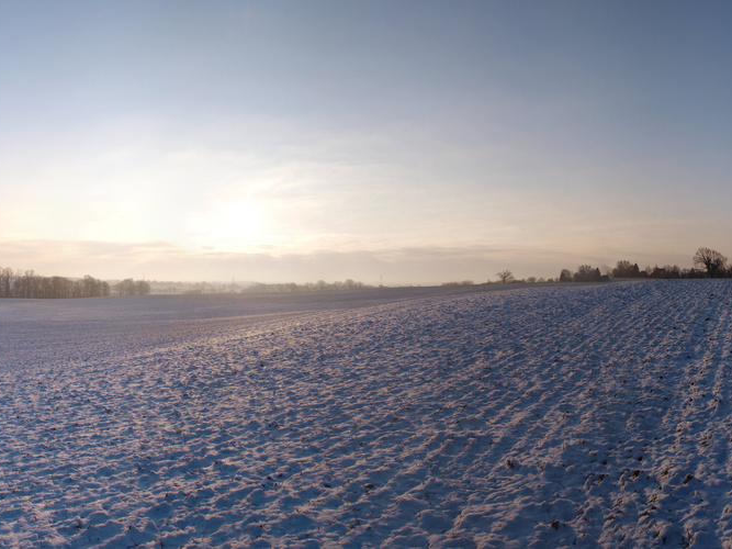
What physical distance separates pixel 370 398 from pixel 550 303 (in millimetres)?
9068

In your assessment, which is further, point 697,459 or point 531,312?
point 531,312

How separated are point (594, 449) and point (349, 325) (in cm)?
1118

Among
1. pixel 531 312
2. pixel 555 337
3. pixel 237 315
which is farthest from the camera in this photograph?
pixel 237 315

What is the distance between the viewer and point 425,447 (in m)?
9.16

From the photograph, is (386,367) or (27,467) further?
(386,367)

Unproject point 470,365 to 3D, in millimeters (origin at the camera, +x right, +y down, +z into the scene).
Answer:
(1280, 1177, 13654)

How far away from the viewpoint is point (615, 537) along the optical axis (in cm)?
690

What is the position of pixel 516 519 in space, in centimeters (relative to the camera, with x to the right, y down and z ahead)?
(99, 168, 722)

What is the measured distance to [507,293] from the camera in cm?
2392

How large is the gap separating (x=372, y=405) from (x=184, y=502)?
3923 mm

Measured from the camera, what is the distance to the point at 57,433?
1043 cm

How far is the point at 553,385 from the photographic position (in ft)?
38.4

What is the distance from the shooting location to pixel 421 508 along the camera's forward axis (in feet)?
24.5

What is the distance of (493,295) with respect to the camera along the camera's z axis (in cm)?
2362

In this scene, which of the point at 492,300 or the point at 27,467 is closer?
the point at 27,467

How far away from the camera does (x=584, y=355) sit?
13.6m

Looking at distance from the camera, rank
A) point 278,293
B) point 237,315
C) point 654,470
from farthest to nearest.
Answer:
point 278,293 → point 237,315 → point 654,470

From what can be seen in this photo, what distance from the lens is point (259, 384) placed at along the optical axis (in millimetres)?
13275

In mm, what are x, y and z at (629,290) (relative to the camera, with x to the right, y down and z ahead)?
(5336, 341, 22013)

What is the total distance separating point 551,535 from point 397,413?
152 inches

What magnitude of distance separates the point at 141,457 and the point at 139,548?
8.24ft

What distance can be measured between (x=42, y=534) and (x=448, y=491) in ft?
9.62
